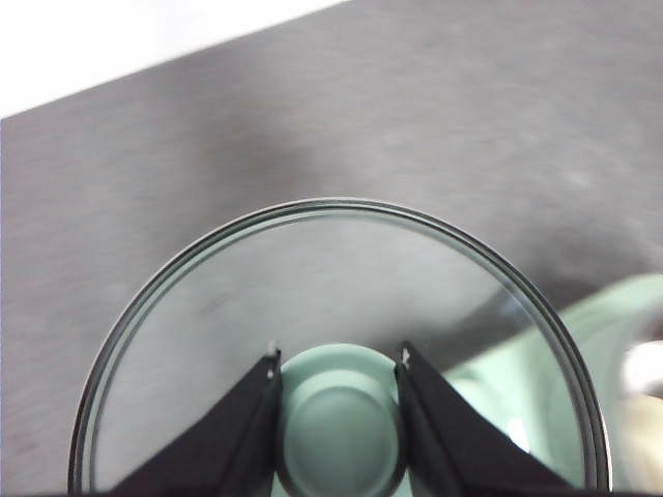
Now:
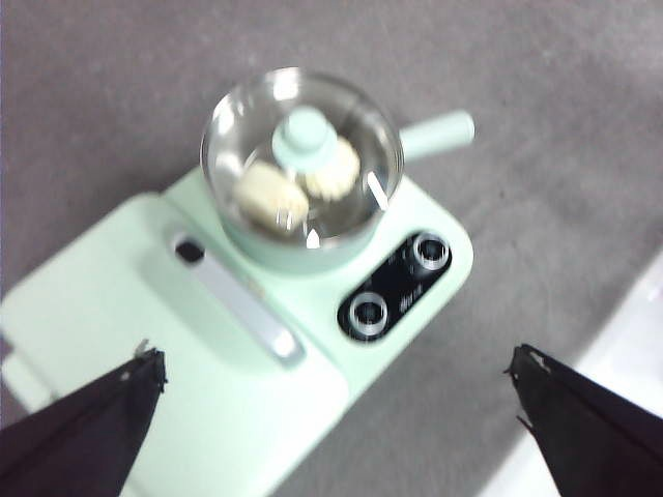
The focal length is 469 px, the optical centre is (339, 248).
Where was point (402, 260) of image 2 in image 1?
out of view
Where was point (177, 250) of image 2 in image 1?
out of view
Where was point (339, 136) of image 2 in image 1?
out of view
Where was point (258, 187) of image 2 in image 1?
out of view
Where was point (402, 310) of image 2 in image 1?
out of view
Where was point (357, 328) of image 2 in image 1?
out of view
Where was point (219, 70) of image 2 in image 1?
[533, 187]
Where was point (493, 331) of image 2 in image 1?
out of view
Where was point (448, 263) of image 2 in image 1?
out of view
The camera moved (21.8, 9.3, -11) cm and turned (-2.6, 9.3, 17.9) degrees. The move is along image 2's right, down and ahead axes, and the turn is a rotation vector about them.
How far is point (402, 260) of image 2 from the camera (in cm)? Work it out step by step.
In image 1: out of view, so can't triangulate
Depth: about 43.7 cm
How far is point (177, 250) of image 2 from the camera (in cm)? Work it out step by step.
In image 1: out of view, so can't triangulate
Depth: about 35.5 cm
